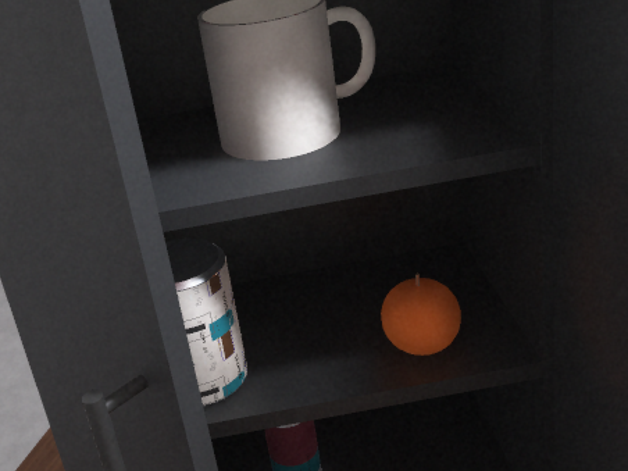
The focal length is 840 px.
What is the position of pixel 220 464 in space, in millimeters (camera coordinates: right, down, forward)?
(-92, 225, 833)

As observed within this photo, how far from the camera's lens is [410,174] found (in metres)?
0.551

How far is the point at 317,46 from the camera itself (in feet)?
1.868

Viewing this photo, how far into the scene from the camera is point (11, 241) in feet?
1.606

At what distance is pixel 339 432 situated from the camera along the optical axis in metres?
0.854

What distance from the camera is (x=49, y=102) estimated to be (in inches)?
15.12

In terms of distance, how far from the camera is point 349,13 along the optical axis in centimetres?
60.1

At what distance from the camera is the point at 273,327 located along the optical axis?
720 mm

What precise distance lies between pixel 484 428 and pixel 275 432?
0.215m

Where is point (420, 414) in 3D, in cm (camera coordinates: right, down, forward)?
(10.7, 18.0, 86.4)

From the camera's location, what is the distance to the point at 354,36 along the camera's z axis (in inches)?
27.51

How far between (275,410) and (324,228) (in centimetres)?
20.7

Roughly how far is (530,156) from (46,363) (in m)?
0.341
